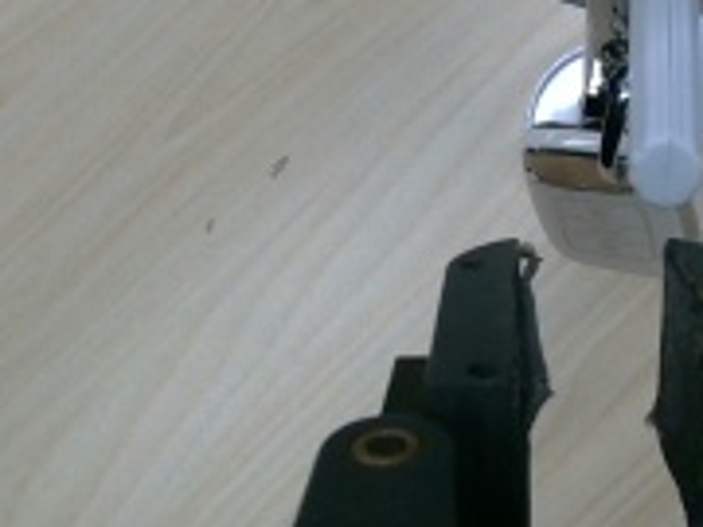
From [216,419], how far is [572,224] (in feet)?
0.563

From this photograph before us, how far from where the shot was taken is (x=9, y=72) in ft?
1.135

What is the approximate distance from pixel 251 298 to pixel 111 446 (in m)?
0.072

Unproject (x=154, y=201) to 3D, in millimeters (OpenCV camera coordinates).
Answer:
(-69, -23, 328)

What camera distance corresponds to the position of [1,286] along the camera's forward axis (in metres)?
0.340

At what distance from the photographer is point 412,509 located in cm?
6.4

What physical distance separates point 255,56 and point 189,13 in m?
0.031

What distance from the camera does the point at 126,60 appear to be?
0.335 metres

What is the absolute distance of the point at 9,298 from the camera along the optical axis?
339 millimetres

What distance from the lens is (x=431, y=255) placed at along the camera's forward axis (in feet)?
0.984

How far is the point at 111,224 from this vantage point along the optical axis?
13.04 inches

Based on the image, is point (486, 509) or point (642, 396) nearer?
point (486, 509)

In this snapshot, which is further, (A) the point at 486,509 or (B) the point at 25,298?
(B) the point at 25,298

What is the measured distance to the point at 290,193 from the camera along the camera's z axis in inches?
12.39

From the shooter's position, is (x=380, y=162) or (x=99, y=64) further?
(x=99, y=64)

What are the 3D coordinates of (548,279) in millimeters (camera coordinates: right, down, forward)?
(69, 6, 289)

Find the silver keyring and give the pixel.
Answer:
(599, 150)

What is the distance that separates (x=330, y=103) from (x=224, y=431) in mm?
122
